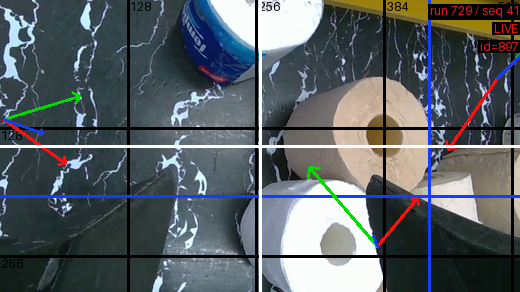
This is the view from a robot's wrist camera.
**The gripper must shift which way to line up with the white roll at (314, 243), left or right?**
right

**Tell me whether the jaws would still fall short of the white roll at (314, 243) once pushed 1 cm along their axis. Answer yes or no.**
yes

